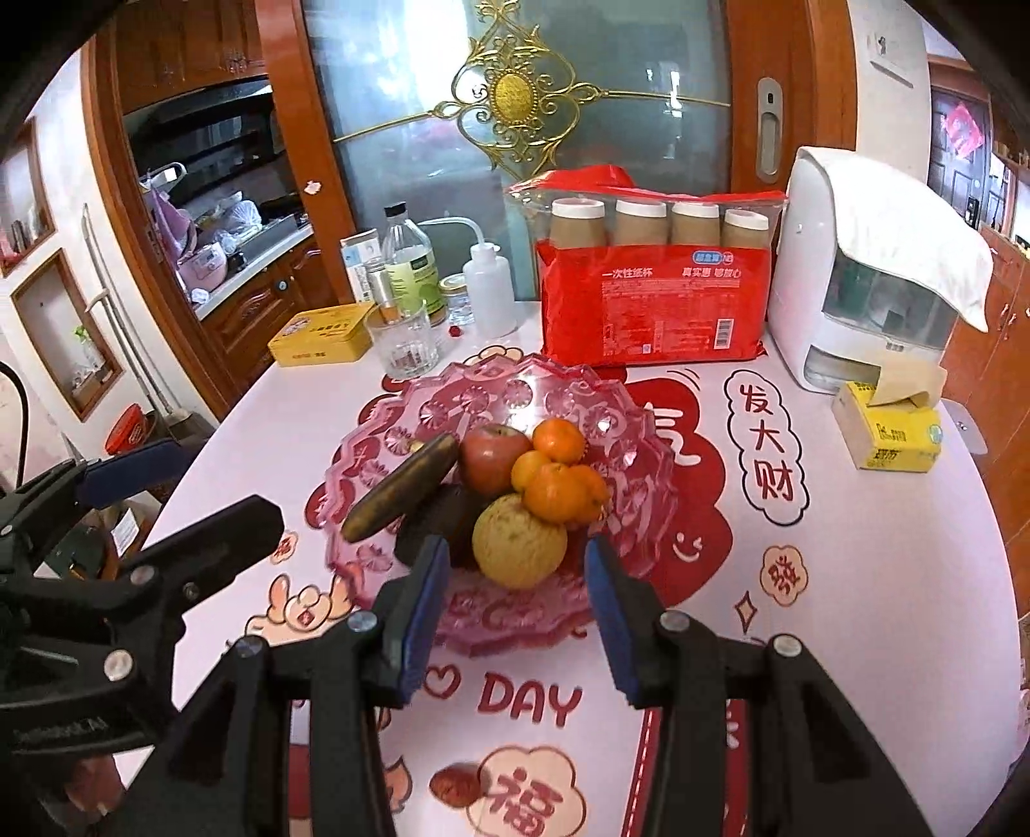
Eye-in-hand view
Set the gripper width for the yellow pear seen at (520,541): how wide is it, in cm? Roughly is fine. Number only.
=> 6
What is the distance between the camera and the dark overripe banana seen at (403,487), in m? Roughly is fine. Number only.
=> 0.26
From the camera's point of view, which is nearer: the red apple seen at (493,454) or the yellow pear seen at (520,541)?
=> yellow pear
